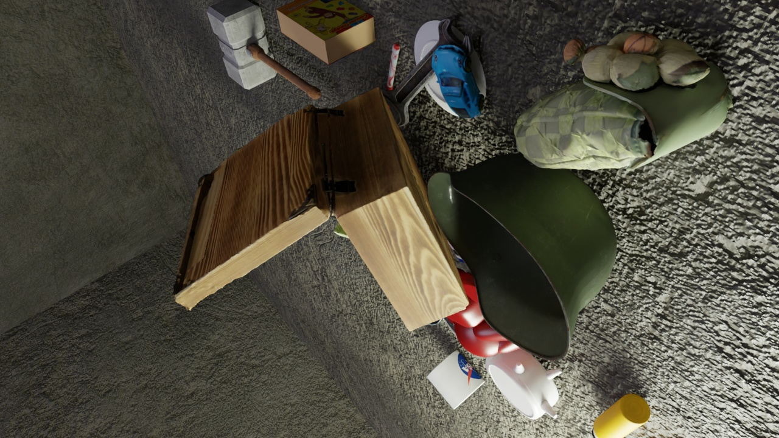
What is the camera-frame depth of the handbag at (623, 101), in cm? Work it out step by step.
Edges: (522, 113), (732, 105)
True size across the view ≈ 18.8 cm
Size in the image = √((732 − 522)² + (113 − 105)²) = 210 px
Focal length ≈ 560 px
Depth = focal length × true size / size in the image = 560 × 18.8 / 210 = 50.1 cm
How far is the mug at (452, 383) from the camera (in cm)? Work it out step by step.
Edges: (440, 362), (469, 396)
True size across the view ≈ 10.0 cm
Size in the image = √((469 − 440)² + (396 − 362)²) = 45 px
Depth = focal length × true size / size in the image = 560 × 10.0 / 45 = 124.4 cm
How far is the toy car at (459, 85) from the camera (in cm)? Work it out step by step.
Edges: (444, 44), (470, 117)
True size across the view ≈ 9.6 cm
Size in the image = √((470 − 444)² + (117 − 44)²) = 77 px
Depth = focal length × true size / size in the image = 560 × 9.6 / 77 = 69.8 cm
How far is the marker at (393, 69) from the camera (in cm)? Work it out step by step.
Edges: (397, 42), (388, 90)
True size across the view ≈ 7.5 cm
Size in the image = √((397 − 388)² + (90 − 42)²) = 49 px
Depth = focal length × true size / size in the image = 560 × 7.5 / 49 = 85.7 cm
